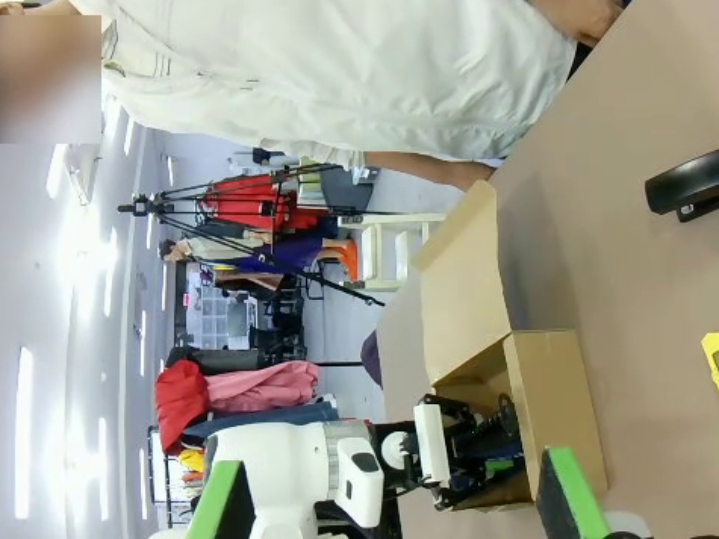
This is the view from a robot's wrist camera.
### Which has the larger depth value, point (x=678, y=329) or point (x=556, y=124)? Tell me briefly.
That would be point (x=556, y=124).

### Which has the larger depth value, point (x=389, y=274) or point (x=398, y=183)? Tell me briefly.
That would be point (x=398, y=183).

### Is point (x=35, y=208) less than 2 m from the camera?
No.

